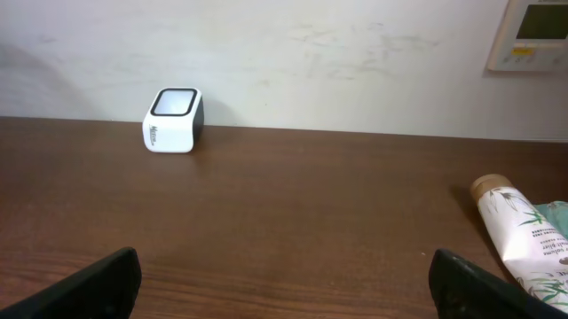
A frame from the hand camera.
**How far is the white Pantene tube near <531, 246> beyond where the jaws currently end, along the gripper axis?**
0.163 metres.

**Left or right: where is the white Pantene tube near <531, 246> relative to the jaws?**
Right.

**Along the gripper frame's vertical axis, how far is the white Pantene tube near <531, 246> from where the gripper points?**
Down by 0.136 metres.

